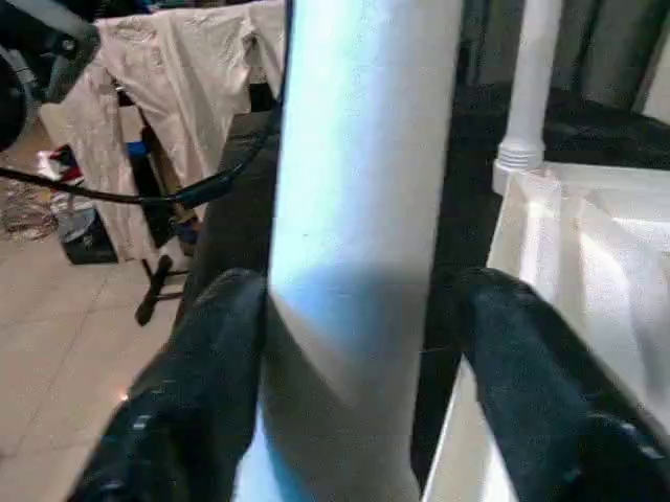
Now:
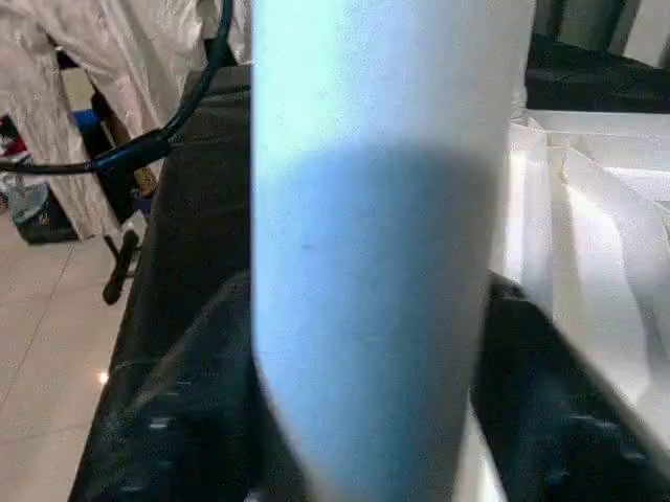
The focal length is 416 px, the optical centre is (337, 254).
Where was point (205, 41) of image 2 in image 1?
[250, 85]
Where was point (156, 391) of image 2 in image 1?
on the gripper
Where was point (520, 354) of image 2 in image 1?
on the gripper
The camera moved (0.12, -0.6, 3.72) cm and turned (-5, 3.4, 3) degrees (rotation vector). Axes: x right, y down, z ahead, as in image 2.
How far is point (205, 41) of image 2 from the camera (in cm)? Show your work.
In image 1: (250, 85)
Lens distortion: small
With the camera's turn undone = (250, 85) rotated by (5, -3.4, -3) degrees = (209, 44)
Shift in x = 209 - 205 = 4 px, too small to triangulate
Estimated depth ≈ 100.0 cm
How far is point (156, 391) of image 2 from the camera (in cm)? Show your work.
In image 1: it moves with the camera, so can't triangulate
Estimated depth ≈ 6.2 cm
